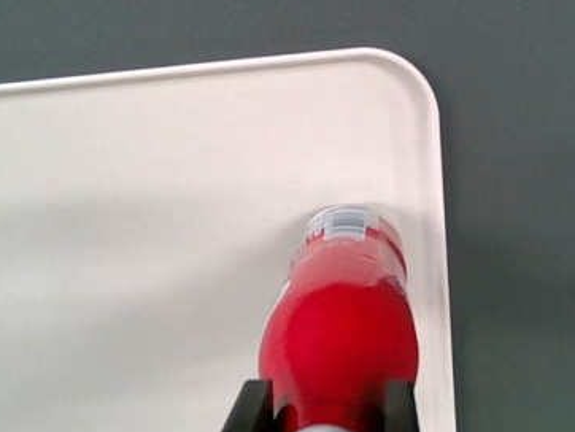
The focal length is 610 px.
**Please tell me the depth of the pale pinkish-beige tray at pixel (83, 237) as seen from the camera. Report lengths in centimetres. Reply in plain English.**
About 32.7 cm.

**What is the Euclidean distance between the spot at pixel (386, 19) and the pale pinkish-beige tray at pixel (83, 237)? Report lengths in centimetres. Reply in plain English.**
That's roughly 18.7 cm.

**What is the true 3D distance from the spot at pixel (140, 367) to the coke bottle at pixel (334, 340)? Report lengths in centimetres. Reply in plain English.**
It comes to 21.8 cm.

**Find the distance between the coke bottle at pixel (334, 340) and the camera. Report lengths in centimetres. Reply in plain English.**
It's 16.3 cm away.

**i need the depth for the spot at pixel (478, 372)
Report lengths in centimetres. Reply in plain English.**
Maybe 34.2 cm.

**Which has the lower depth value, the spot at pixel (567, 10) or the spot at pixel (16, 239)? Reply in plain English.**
That's the spot at pixel (567, 10).

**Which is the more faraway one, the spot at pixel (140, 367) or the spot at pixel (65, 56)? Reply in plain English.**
The spot at pixel (140, 367) is the more distant one.

